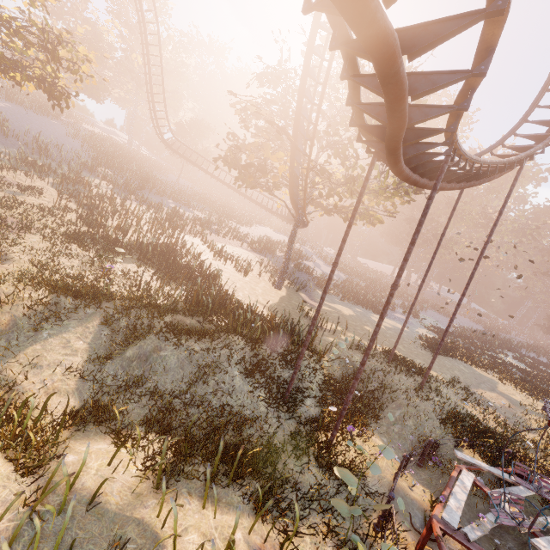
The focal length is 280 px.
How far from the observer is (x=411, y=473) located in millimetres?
9547

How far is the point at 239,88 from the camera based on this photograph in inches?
2923

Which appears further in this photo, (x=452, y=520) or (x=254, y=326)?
(x=254, y=326)

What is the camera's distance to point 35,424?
6.52 metres

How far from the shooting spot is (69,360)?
8.62m

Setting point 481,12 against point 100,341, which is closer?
point 481,12

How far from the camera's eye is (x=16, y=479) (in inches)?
201

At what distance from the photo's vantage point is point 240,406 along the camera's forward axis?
9.59 metres

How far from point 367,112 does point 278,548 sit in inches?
363

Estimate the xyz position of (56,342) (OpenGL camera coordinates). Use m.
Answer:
(-7.13, -2.20, -8.97)

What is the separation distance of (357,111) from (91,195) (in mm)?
21255

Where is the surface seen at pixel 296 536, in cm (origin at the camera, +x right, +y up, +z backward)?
(46, -572, -601)

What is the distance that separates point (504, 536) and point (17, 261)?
782 inches

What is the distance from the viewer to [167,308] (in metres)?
11.8

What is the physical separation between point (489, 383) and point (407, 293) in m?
36.1

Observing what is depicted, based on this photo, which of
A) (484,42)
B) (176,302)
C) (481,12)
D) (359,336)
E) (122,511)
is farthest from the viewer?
(359,336)

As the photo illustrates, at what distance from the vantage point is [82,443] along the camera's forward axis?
21.7 feet

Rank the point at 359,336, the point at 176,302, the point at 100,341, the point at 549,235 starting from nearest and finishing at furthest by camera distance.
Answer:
the point at 100,341, the point at 176,302, the point at 359,336, the point at 549,235

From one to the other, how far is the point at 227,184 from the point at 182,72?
2797 centimetres

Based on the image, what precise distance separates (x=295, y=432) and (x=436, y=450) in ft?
19.4

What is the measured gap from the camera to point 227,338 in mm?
11039

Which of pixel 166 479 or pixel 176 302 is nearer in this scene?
pixel 166 479

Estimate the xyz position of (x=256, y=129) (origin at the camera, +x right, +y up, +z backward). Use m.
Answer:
(-1.52, 12.01, -22.67)
